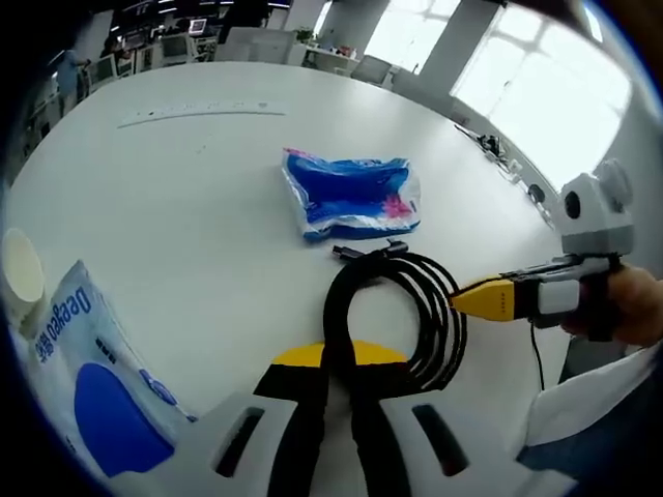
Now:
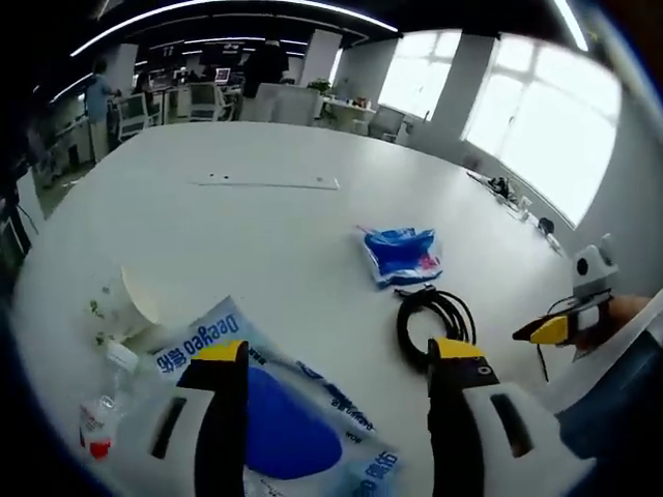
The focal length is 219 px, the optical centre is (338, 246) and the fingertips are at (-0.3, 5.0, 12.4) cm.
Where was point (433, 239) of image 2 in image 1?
[407, 174]
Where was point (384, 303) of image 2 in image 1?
[316, 267]
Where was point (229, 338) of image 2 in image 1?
[79, 320]
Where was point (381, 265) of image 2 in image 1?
[313, 206]
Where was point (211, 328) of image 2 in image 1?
[62, 307]
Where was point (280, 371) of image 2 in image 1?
[129, 375]
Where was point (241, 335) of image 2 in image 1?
[92, 318]
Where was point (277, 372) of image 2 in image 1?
[126, 376]
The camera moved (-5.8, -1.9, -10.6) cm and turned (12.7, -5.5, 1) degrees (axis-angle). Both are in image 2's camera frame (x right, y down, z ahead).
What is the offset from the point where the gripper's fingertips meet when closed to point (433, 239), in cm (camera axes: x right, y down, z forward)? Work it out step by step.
In image 1: (407, 174)
Lens distortion: too large to triangulate
Depth by eye ≈ 32.2 cm
Right of the camera ≈ 14.9 cm
Down from the camera ≈ -1.0 cm
Offset = (right, down, depth) − fingertips = (14.9, -1.0, 32.2) − (-0.3, 5.0, 12.4) = (15.2, -6.0, 19.8) cm
Would the fingertips close on that exact spot? no
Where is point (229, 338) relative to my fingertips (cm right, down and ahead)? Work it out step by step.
In image 1: (79, 320)
Lens distortion: too large to triangulate
Depth by eye ≈ 16.1 cm
Right of the camera ≈ -9.5 cm
Down from the camera ≈ 8.0 cm
Offset = (right, down, depth) − fingertips = (-9.5, 8.0, 16.1) − (-0.3, 5.0, 12.4) = (-9.2, 3.0, 3.7) cm
Would the fingertips close on that exact spot? no
